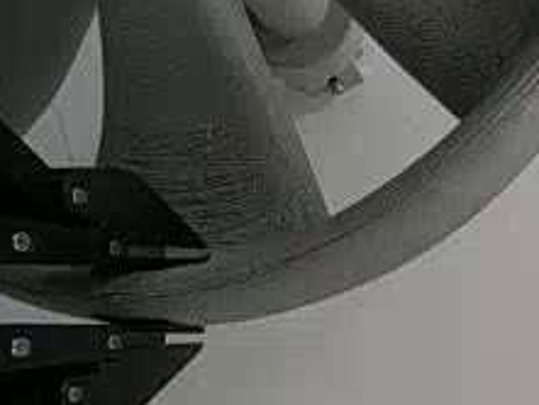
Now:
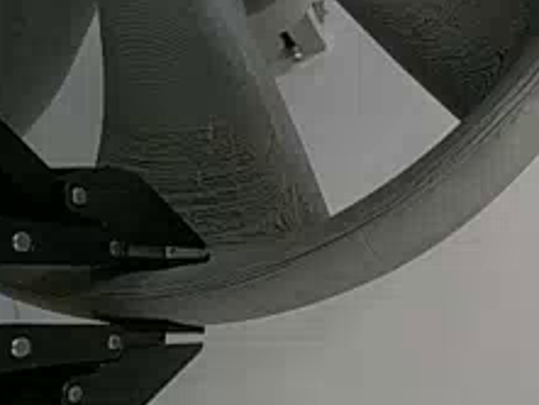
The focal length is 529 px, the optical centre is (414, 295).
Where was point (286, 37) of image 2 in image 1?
[333, 79]
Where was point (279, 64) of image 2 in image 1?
[323, 96]
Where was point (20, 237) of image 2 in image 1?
on the gripper
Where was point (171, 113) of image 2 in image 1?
moved
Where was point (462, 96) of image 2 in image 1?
on the gripper
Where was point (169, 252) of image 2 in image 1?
on the gripper
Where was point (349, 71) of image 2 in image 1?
[384, 101]
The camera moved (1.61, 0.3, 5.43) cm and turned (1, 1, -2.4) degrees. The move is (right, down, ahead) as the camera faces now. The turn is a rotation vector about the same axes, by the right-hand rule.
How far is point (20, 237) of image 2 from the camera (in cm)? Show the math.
Match in image 1: it moves with the camera, so can't triangulate
Estimated depth ≈ 9.7 cm
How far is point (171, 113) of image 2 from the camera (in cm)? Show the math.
Match in image 1: it moved, so can't triangulate
Estimated depth ≈ 15.1 cm
